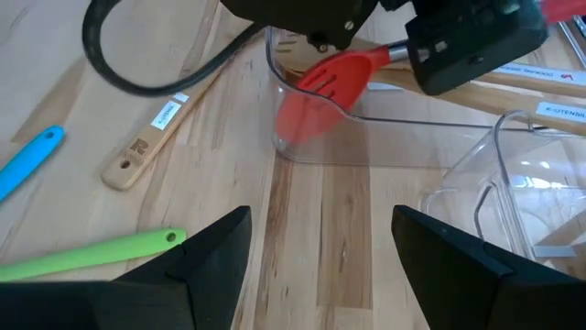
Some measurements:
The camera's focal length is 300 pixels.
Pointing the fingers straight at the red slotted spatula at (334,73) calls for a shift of 1.5 centimeters to the right and 4.2 centimeters up.
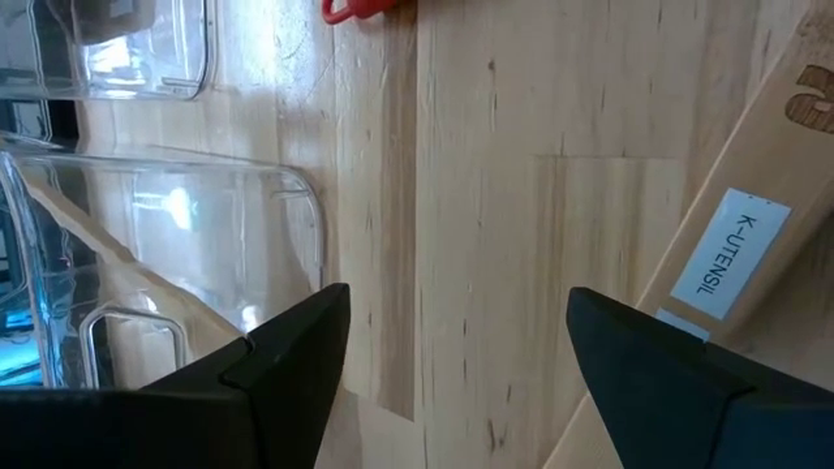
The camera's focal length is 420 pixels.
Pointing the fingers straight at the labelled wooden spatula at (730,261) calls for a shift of 6.2 centimeters to the right and 1.7 centimeters up.
